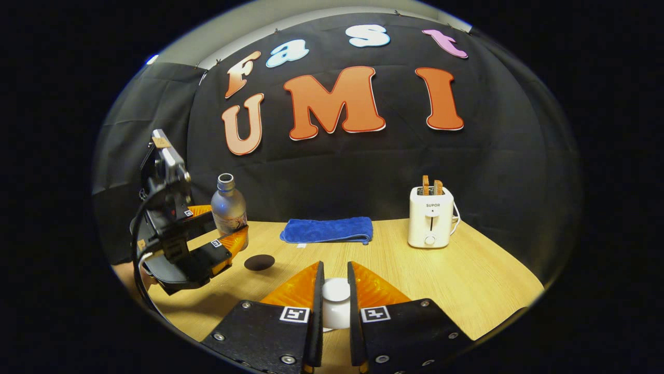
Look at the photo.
### Tell me if the white toaster at (430,218) is beyond 200 mm from the camera.
(a) Yes (b) No
a

### Depth reading at the dark round coaster at (259,262)?
(a) 701 mm (b) 427 mm
b

### Camera-to-folded blue cloth at (327,229) range?
(a) 1439 mm (b) 587 mm (c) 2253 mm (d) 919 mm
b

### What's the spatial distance between the folded blue cloth at (327,229) and the white toaster at (430,218)?
(a) 361 mm (b) 238 mm (c) 156 mm
a

### Estimate the distance that separates the white lid at (336,298) and the dark round coaster at (259,262).
(a) 435 mm (b) 649 mm
a

### what depth is the white lid at (336,298) at
(a) 178 mm (b) 93 mm
b

